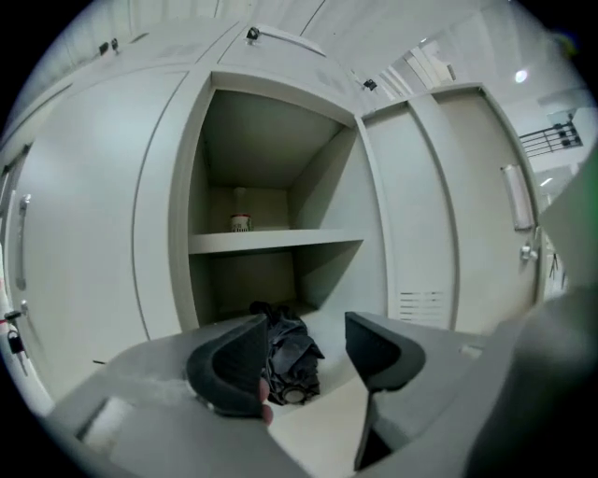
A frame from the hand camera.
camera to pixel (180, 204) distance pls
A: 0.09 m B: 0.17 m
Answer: A
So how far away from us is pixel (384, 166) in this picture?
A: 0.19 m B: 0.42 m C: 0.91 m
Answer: A
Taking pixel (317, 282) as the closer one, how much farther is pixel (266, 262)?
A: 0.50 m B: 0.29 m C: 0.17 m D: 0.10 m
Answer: D
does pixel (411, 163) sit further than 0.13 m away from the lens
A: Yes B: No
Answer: A
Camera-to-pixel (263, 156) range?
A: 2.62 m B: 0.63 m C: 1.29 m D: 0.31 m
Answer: D
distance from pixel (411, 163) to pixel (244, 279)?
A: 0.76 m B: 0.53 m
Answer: B
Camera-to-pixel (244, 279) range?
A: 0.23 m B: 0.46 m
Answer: B
